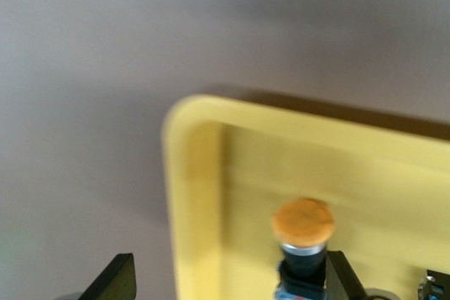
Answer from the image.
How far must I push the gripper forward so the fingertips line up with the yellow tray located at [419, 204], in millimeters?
19 mm
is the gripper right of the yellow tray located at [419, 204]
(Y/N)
N
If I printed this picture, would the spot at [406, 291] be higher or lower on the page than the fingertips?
lower
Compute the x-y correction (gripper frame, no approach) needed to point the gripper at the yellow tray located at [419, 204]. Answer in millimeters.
105 mm to the right and 21 mm up
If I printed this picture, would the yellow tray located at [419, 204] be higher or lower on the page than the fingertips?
higher
